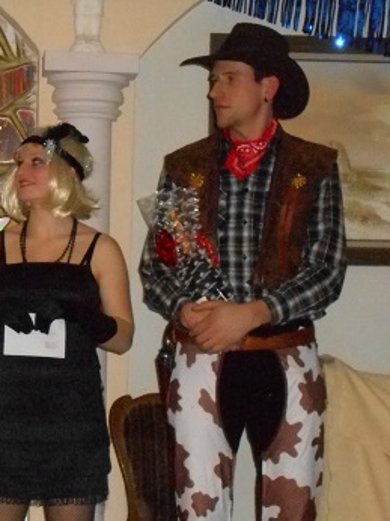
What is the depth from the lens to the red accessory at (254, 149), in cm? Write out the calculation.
Edge pixels: (276, 120), (236, 178)
True size across the view ≈ 18.2 cm
Size in the image = √((276 − 236)² + (178 − 120)²) = 70 px
Focal length ≈ 1440 px
Distance from the camera = focal length × true size / size in the image = 1440 × 18.2 / 70 = 374.4 cm
